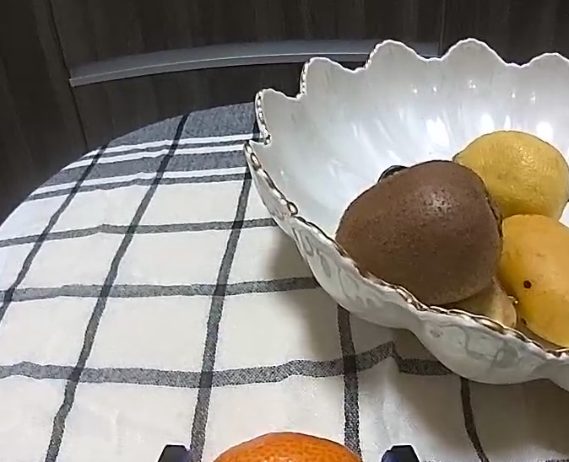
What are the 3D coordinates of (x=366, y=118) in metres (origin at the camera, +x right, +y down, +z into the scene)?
(0.052, -0.073, 0.324)

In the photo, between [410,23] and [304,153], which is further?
[410,23]

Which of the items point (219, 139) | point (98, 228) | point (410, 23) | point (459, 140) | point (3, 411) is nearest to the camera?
point (3, 411)

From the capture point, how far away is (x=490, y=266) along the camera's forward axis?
0.576ft

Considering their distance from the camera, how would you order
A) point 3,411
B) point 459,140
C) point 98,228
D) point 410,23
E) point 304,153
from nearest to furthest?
1. point 3,411
2. point 304,153
3. point 98,228
4. point 459,140
5. point 410,23

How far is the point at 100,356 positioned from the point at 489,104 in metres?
0.294

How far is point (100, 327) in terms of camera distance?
239mm

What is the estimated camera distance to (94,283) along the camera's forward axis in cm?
26.6

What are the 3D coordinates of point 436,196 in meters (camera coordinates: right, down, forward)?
(0.051, -0.013, 0.172)

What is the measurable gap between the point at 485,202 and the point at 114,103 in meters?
0.769

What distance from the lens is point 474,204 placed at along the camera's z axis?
171 mm

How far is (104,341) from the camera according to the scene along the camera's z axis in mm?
231

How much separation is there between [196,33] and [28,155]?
394mm

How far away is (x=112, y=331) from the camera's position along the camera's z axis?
236 mm

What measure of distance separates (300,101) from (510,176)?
12.4cm

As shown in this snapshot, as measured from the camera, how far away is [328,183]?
0.931 feet

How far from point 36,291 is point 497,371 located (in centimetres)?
23.5

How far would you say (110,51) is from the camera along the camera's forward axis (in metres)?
0.772

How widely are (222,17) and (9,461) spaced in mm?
700

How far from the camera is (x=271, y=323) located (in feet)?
0.772

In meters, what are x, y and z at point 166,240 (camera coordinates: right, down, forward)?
(-0.067, 0.004, 0.291)

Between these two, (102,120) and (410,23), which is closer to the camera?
(410,23)

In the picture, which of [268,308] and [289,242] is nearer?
[268,308]
